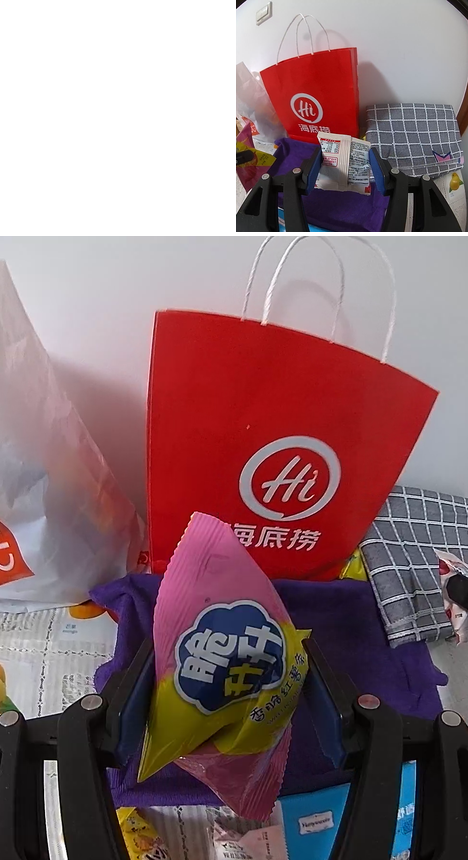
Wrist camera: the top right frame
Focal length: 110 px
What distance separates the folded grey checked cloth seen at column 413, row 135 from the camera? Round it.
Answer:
Its depth is about 27 centimetres.
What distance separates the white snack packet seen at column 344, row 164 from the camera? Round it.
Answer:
Its depth is about 10 centimetres.
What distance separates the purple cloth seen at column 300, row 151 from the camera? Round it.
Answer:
Its depth is about 30 centimetres.
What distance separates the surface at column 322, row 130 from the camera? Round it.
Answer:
Its depth is about 27 centimetres.
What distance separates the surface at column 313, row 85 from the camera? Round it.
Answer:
Its depth is about 19 centimetres.
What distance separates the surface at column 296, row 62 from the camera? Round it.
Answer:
Its depth is about 17 centimetres.
